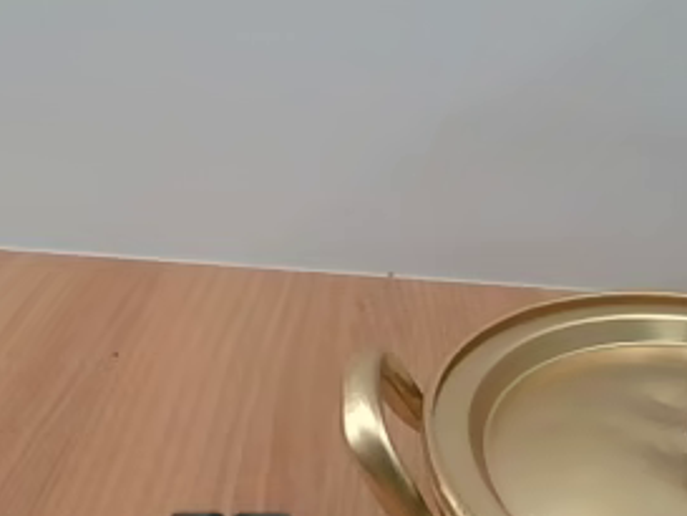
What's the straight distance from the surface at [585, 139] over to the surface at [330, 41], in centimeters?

12.8 centimetres.

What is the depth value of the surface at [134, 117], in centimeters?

48.2 centimetres.

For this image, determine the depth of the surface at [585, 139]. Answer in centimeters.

46.7 centimetres.

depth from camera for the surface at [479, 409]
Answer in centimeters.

28.1 centimetres.

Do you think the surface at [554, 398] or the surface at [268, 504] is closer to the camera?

The surface at [554, 398].

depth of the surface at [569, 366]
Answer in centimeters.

30.6 centimetres.

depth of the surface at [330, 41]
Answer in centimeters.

45.6 centimetres.

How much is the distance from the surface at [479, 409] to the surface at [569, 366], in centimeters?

4.2 centimetres.

